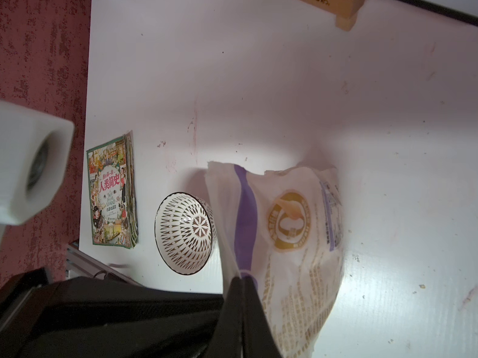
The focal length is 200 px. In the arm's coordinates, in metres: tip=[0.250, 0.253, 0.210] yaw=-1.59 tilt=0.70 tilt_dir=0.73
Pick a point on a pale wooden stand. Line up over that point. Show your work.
Pale wooden stand: at (346, 12)
Spot straight below the gripper: (267, 264)
Error right in the image ~ 0.038 m
Error up in the image ~ 0.210 m
Image right, in the arm's axes = (cos(yaw), sin(yaw)) = (cos(-1.59), sin(-1.59)) = (-0.019, -1.000)
Image up, in the arm's axes = (-sin(yaw), cos(yaw)) = (1.000, -0.019)
Move = error right * image right + error up * image up = 0.038 * (-0.019, -1.000) + 0.210 * (1.000, -0.019) = (0.209, -0.042) m
New position = tip + move = (0.250, 0.253) + (0.209, -0.042) = (0.459, 0.211) m
Length of the move = sqrt(0.209**2 + (-0.042)**2) = 0.213 m
Lined up before the move (within 0.02 m)? 0.213 >= 0.02, so no
